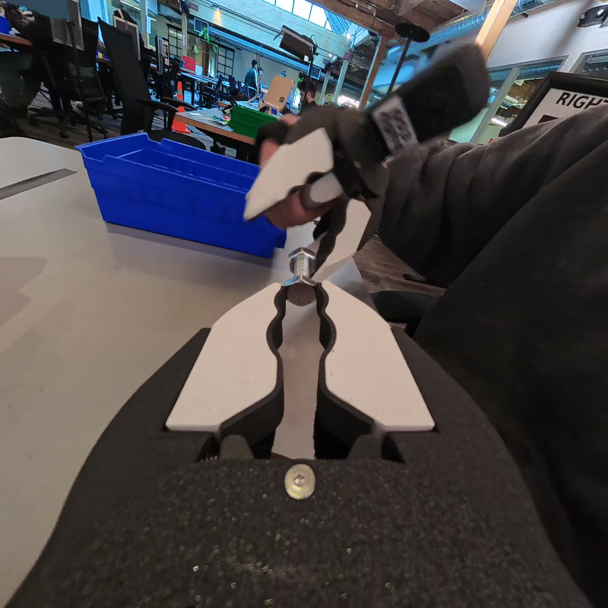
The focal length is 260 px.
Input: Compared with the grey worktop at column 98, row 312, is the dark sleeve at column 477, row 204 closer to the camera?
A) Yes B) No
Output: B
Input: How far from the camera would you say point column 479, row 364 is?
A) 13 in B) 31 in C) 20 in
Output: A
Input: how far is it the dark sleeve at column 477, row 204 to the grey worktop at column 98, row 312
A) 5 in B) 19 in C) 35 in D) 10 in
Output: B
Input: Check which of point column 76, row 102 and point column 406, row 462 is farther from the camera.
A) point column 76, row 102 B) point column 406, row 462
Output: A
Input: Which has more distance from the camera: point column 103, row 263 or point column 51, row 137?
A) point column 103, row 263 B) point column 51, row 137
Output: B
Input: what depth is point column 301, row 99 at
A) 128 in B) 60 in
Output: A
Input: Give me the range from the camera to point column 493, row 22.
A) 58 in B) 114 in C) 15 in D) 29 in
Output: B
